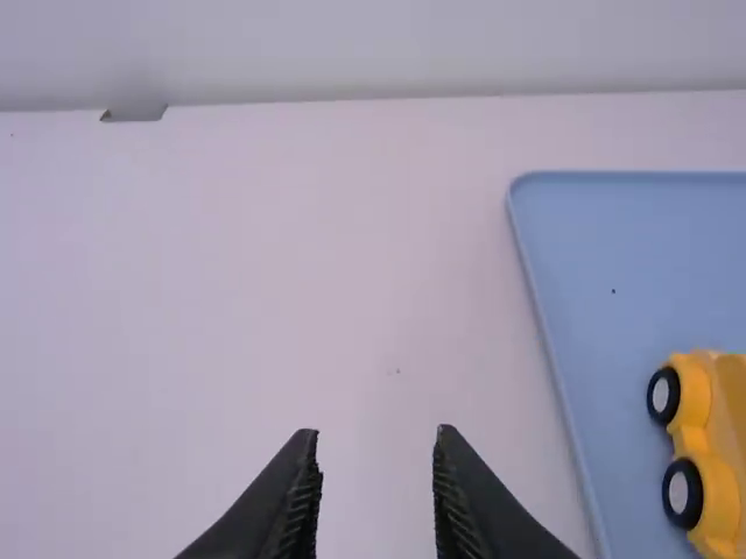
The TCP must translate sideways to align with the blue tray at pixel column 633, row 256, by 18.2 cm right.
Only counting the approach direction, the car is forward of the fingertip plane by 9.5 cm.
The left/right gap between the gripper fingers and the car measures 14.6 cm right.
The distance between the camera and the blue tray comes out to 32.2 cm.
